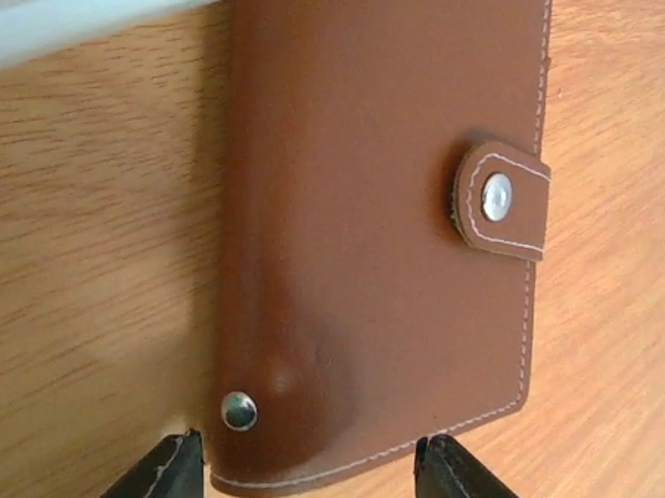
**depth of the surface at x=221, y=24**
10 centimeters

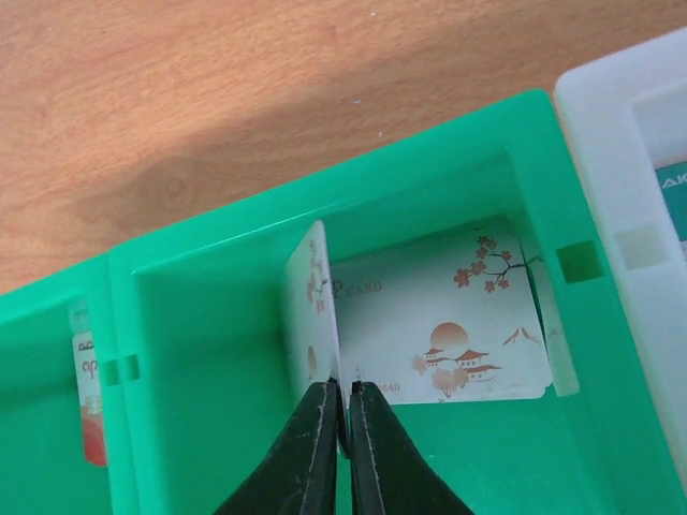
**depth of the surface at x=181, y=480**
11 centimeters

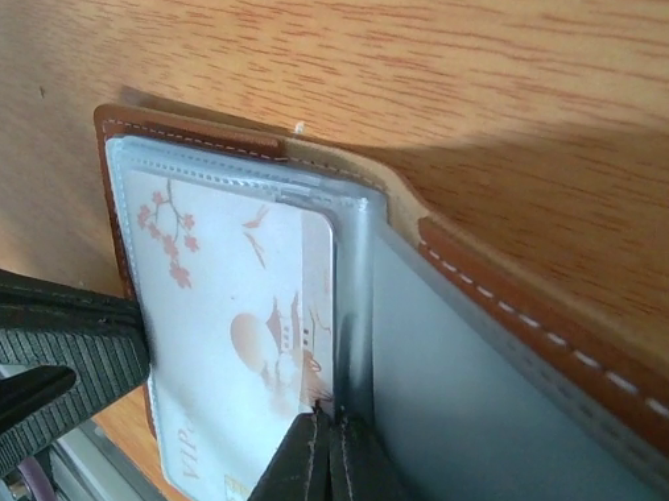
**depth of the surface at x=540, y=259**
7 centimeters

